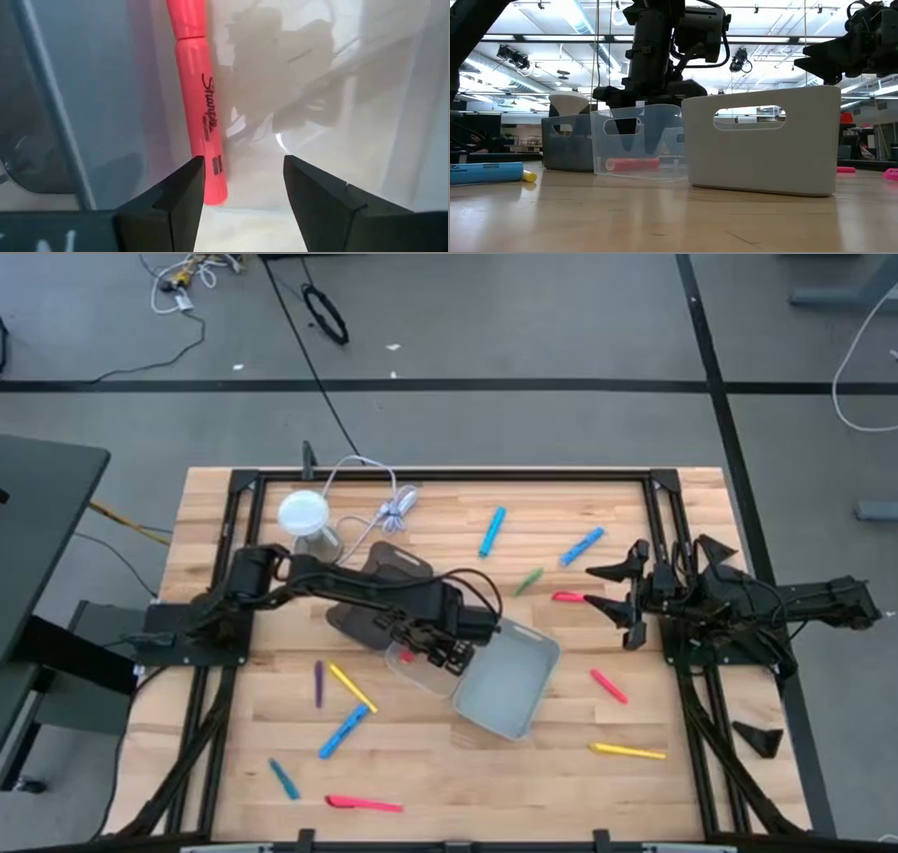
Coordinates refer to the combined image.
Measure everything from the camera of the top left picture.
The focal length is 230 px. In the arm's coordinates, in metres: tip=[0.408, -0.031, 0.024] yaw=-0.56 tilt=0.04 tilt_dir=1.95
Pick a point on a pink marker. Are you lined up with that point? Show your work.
Pink marker: pixel (199, 98)
Spot straight below the gripper: (244, 142)
Offset right in the picture: about -0.022 m
Offset up in the picture: about 0.032 m
Picture right, in the arm's axes = (cos(yaw), sin(yaw)) = (cos(-0.56), sin(-0.56)) = (0.847, -0.531)
Picture up, in the arm's axes = (-sin(yaw), cos(yaw)) = (0.531, 0.847)
Move = offset right * picture right + offset up * picture up = -0.022 * (0.847, -0.531) + 0.032 * (0.531, 0.847) = (-0.002, 0.039) m
Target = tip + move = (0.408, -0.031) + (-0.002, 0.039) = (0.406, 0.008) m
Length of the move = sqrt((-0.002)^2 + 0.039^2) = 0.039 m
Lined up (within 0.02 m)? 0.039 >= 0.02, so no
